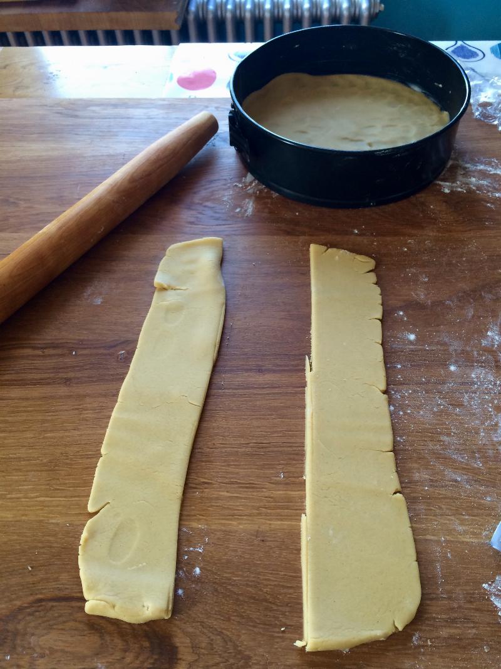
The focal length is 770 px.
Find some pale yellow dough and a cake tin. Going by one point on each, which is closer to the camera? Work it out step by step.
Pale yellow dough: at (351, 468), depth ≈ 63.0 cm
Cake tin: at (335, 163), depth ≈ 76.8 cm
Depths: 63.0 < 76.8
Closer to the camera: pale yellow dough
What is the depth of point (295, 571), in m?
0.59
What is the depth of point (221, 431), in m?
0.66
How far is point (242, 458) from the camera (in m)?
0.65
